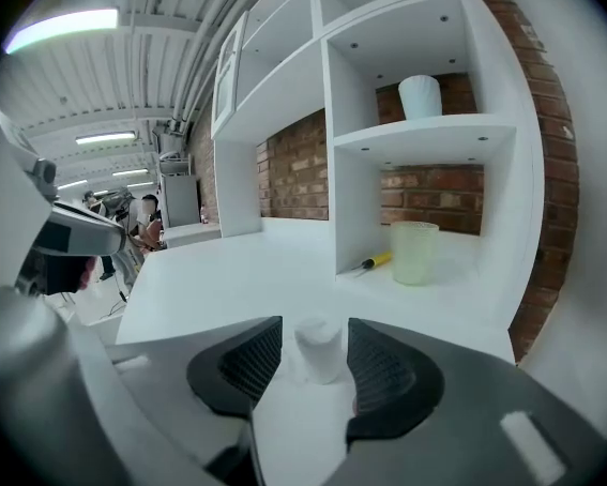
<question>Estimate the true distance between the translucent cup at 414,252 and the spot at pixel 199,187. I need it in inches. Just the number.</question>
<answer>119.5</answer>
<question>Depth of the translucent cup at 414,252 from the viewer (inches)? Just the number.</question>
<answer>8.2</answer>
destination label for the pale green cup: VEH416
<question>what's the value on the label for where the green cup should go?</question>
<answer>VEH416</answer>
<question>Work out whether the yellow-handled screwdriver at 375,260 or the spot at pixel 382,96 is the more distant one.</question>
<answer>spot at pixel 382,96</answer>
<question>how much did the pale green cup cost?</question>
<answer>i can't tell what the cup cost from a photo.</answer>
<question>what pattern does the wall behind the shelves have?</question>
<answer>it has a reddish-brown brick pattern with lighter lines between the bricks.</answer>
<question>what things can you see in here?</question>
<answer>white desk and shelves, two cups, a yellow and black tool, a white object by the gripper, ceiling lights, a person in the background</answer>
